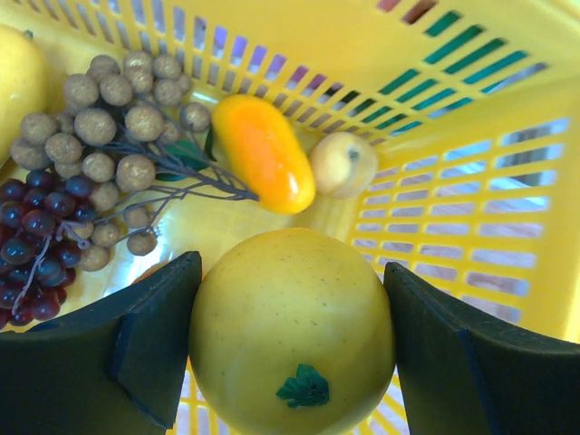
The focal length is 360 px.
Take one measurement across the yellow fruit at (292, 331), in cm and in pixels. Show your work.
Actual size ≈ 6.6 cm
Endpoints: (190, 331), (391, 331)
Size in the image = 391 − 190 = 201 px
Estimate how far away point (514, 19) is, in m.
0.172
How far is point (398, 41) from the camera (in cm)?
20.7
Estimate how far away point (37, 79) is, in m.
0.264
